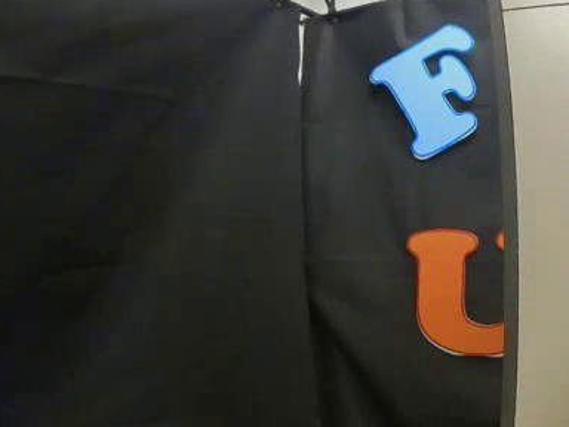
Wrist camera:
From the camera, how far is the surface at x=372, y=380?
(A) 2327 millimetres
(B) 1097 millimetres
B
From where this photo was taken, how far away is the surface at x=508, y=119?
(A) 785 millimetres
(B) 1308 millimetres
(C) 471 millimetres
C
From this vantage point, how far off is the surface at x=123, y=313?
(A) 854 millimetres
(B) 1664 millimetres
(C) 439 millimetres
A
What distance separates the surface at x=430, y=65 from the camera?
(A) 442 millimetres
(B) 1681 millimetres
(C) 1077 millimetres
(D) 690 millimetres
C
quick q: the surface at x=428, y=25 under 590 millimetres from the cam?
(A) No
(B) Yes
A
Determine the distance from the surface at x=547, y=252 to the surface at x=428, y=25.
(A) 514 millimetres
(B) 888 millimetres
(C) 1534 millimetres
B
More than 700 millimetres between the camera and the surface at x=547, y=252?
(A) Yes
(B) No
B
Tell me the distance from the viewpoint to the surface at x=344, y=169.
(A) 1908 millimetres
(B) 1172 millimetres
B
